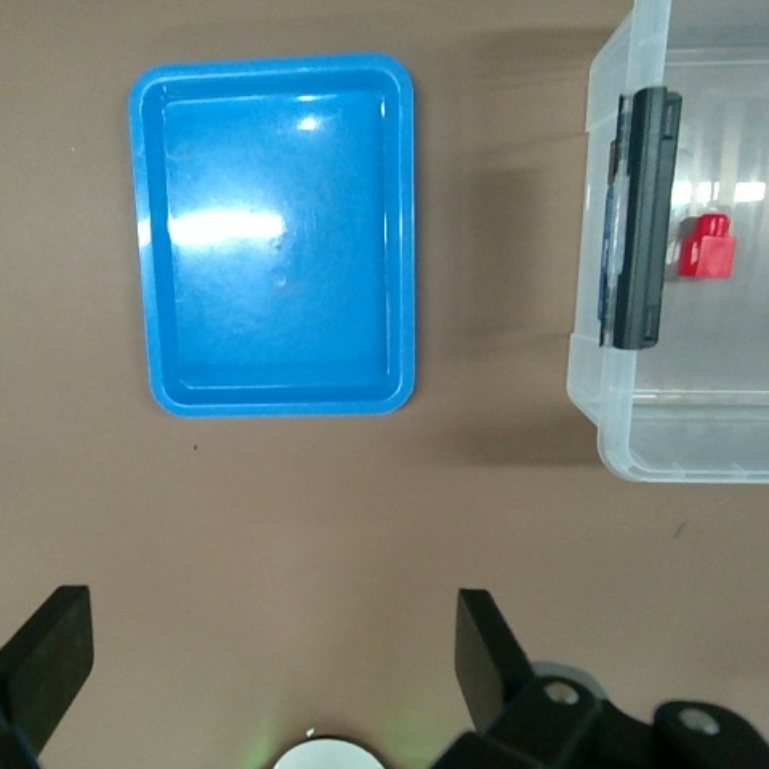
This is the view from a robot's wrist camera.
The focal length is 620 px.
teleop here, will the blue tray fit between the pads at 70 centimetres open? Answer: yes
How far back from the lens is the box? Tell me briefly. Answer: Roughly 46.7 centimetres.
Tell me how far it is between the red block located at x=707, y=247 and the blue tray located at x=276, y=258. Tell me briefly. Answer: About 39.8 centimetres.
